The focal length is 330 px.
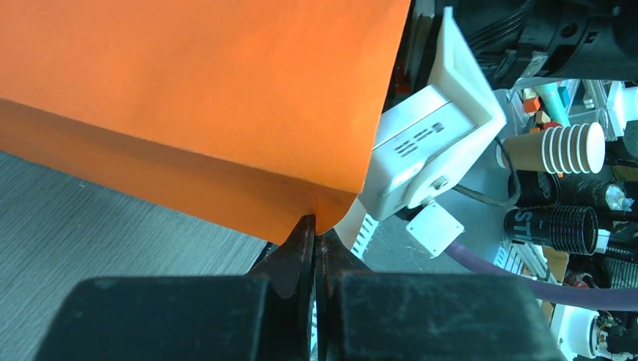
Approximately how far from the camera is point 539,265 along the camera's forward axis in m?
0.752

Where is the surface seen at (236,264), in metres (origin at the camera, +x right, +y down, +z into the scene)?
(-0.088, 0.088, 0.348)

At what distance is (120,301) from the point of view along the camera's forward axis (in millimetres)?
32

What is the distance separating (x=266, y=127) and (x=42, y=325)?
0.934 ft

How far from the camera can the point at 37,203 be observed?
9.89 inches

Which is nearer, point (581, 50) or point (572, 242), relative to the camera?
point (581, 50)

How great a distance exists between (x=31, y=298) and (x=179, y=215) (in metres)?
0.123

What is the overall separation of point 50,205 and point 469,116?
30.5 centimetres

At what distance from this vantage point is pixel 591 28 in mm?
135

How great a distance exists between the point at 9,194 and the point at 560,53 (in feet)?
1.187

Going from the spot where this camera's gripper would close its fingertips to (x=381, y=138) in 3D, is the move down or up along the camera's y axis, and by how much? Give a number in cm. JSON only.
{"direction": "up", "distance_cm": 3.3}

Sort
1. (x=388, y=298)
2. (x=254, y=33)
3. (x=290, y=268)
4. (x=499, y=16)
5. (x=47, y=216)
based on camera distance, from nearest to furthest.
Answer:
1. (x=388, y=298)
2. (x=290, y=268)
3. (x=254, y=33)
4. (x=499, y=16)
5. (x=47, y=216)

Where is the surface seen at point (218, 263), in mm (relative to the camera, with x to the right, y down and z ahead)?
(-104, 84, 336)

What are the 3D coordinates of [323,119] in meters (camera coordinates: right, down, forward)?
(0.001, -0.019, 0.098)

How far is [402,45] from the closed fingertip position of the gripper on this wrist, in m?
0.095

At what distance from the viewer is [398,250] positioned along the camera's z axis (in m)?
0.500

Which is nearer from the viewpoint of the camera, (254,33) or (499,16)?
(254,33)

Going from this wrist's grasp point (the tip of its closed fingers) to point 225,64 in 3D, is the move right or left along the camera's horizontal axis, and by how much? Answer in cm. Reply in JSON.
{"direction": "left", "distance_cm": 2.8}

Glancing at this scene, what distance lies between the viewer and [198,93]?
0.103 meters

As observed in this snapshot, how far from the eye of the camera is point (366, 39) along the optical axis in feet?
0.338

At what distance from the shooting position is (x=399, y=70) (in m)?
0.154

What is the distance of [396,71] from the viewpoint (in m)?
0.155

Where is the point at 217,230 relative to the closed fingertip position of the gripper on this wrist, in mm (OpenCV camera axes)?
(-102, 32, 187)

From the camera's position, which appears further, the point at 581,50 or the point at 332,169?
the point at 581,50

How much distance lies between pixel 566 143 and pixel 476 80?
0.600 m

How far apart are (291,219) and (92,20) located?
4.00 inches

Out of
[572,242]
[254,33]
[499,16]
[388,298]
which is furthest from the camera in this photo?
[572,242]
